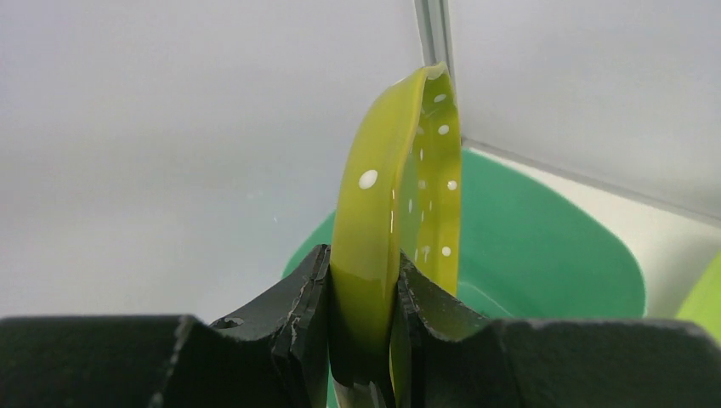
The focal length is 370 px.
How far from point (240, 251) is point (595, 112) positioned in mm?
470

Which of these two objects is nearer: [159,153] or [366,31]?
[159,153]

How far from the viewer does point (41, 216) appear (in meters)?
0.256

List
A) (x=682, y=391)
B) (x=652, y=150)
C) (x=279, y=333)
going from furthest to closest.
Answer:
(x=652, y=150), (x=279, y=333), (x=682, y=391)

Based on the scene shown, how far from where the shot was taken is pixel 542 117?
53.1 cm

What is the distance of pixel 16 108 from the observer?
233 millimetres

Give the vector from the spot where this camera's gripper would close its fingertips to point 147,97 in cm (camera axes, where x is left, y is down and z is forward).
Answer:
(16.7, -10.4, 13.4)

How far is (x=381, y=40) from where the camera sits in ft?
1.530

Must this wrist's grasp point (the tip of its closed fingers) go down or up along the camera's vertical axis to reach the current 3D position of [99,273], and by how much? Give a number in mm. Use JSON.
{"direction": "down", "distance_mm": 34}

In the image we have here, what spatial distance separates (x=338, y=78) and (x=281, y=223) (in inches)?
7.09

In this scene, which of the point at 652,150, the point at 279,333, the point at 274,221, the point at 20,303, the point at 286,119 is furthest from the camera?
the point at 652,150

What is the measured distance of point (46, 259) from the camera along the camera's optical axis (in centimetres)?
26.5

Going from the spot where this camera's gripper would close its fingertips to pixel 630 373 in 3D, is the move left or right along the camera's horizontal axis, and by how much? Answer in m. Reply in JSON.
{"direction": "right", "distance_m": 0.023}

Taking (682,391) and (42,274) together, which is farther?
(42,274)

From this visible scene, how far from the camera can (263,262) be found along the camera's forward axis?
42.5cm

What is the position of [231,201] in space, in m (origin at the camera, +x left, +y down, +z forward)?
(0.132, -0.006, 0.365)

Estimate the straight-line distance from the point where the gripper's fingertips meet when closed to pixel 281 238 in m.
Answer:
0.302

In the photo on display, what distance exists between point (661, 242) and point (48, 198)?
642mm

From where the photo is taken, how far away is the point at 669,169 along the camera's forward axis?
46.5 cm

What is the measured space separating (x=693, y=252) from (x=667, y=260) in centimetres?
3.1

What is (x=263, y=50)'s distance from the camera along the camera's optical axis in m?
0.346

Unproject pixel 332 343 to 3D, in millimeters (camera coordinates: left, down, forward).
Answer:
(10, 41, 110)

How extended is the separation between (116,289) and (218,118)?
0.169 meters

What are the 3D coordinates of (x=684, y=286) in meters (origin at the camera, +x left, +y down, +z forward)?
(-0.378, 0.094, 0.431)

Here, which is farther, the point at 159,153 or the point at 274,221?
the point at 274,221

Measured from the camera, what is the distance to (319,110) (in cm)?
41.9

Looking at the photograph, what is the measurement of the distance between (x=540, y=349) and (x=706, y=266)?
1.865 ft
